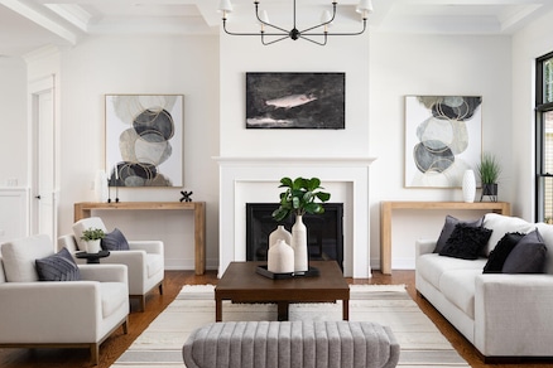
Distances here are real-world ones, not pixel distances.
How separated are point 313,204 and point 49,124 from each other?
486cm

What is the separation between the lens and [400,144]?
7.05m

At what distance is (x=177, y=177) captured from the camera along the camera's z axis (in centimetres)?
711

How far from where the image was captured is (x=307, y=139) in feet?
21.9

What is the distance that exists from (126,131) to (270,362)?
4779mm

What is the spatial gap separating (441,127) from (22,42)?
508 centimetres

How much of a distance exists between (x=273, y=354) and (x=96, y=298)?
1.39 metres

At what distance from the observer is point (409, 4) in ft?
19.7

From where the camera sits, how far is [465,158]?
275 inches

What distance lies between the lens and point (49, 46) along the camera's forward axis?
733 cm

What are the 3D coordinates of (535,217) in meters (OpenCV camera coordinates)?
(2.85, 0.37, 6.40)

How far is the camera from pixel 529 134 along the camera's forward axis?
255 inches

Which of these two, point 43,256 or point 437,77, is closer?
point 43,256

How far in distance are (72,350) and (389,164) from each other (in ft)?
13.9

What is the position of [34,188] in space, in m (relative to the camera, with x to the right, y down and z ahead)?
(-3.24, 0.06, 8.12)

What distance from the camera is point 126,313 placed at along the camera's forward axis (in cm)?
443

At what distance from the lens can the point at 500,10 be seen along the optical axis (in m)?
6.54

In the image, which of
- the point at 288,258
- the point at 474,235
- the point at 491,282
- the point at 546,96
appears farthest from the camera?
the point at 546,96

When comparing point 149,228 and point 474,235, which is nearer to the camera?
point 474,235

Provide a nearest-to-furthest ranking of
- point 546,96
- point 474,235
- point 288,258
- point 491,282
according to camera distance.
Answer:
point 491,282 < point 288,258 < point 474,235 < point 546,96

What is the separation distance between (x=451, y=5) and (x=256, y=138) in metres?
2.57

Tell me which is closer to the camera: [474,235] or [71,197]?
[474,235]

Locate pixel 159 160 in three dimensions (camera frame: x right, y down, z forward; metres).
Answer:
(-1.38, -0.28, 7.11)
